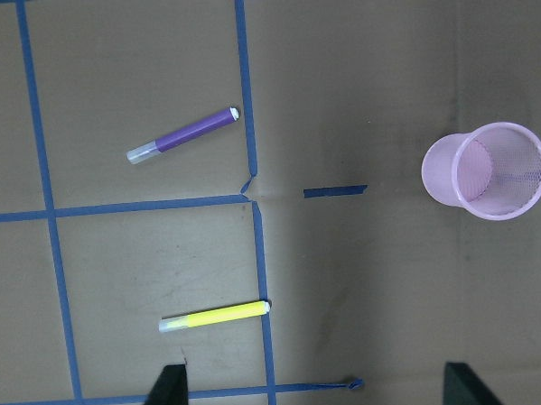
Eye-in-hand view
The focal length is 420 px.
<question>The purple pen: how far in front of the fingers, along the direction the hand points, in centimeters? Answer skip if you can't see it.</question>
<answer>In the pointing direction, the distance still to close between the jaws and the purple pen is 32.2 centimeters.</answer>
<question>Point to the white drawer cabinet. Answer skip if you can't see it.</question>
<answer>skip</answer>
